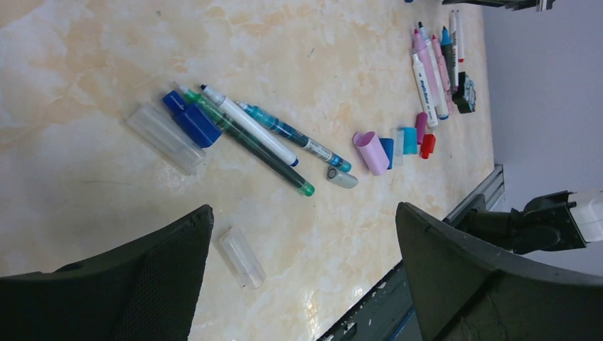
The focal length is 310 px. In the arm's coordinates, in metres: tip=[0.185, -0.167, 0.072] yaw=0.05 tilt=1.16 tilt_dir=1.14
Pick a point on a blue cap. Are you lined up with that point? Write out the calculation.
Blue cap: at (411, 147)
Spot straight below the gripper: (233, 206)
Offset right in the picture ~ 0.228 m
Offset up in the picture ~ 0.062 m
Picture right, in the arm's axes = (cos(yaw), sin(yaw)) = (cos(0.05), sin(0.05)) = (0.999, 0.050)
Picture up, in the arm's axes = (-sin(yaw), cos(yaw)) = (-0.050, 0.999)
Move = offset right * picture right + offset up * picture up = 0.228 * (0.999, 0.050) + 0.062 * (-0.050, 0.999) = (0.225, 0.073) m
Target = tip + move = (0.185, -0.167) + (0.225, 0.073) = (0.410, -0.094) m
Distance to move = sqrt(0.225**2 + 0.073**2) = 0.237 m
Lined up (within 0.02 m)? 0.237 >= 0.02, so no
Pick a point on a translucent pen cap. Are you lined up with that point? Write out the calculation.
Translucent pen cap: at (149, 122)
Spot straight below the gripper: (233, 206)
Offset right in the picture ~ -0.055 m
Offset up in the picture ~ 0.043 m
Picture right, in the arm's axes = (cos(yaw), sin(yaw)) = (cos(0.05), sin(0.05)) = (0.999, 0.050)
Picture up, in the arm's axes = (-sin(yaw), cos(yaw)) = (-0.050, 0.999)
Move = offset right * picture right + offset up * picture up = -0.055 * (0.999, 0.050) + 0.043 * (-0.050, 0.999) = (-0.057, 0.040) m
Target = tip + move = (0.185, -0.167) + (-0.057, 0.040) = (0.128, -0.127) m
Distance to move = sqrt((-0.057)**2 + 0.040**2) = 0.070 m
Lined up (within 0.02 m)? 0.070 >= 0.02, so no
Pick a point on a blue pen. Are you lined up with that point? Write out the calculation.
Blue pen: at (267, 120)
Spot straight below the gripper: (233, 206)
Offset right in the picture ~ 0.019 m
Offset up in the picture ~ 0.056 m
Picture right, in the arm's axes = (cos(yaw), sin(yaw)) = (cos(0.05), sin(0.05)) = (0.999, 0.050)
Picture up, in the arm's axes = (-sin(yaw), cos(yaw)) = (-0.050, 0.999)
Move = offset right * picture right + offset up * picture up = 0.019 * (0.999, 0.050) + 0.056 * (-0.050, 0.999) = (0.016, 0.057) m
Target = tip + move = (0.185, -0.167) + (0.016, 0.057) = (0.201, -0.110) m
Distance to move = sqrt(0.016**2 + 0.057**2) = 0.059 m
Lined up (within 0.02 m)? 0.059 >= 0.02, so no
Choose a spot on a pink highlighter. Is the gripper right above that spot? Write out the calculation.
Pink highlighter: at (419, 45)
Spot straight below the gripper: (233, 206)
Offset right in the picture ~ 0.256 m
Offset up in the picture ~ 0.193 m
Picture right, in the arm's axes = (cos(yaw), sin(yaw)) = (cos(0.05), sin(0.05)) = (0.999, 0.050)
Picture up, in the arm's axes = (-sin(yaw), cos(yaw)) = (-0.050, 0.999)
Move = offset right * picture right + offset up * picture up = 0.256 * (0.999, 0.050) + 0.193 * (-0.050, 0.999) = (0.246, 0.206) m
Target = tip + move = (0.185, -0.167) + (0.246, 0.206) = (0.431, 0.039) m
Distance to move = sqrt(0.246**2 + 0.206**2) = 0.321 m
Lined up (within 0.02 m)? 0.321 >= 0.02, so no
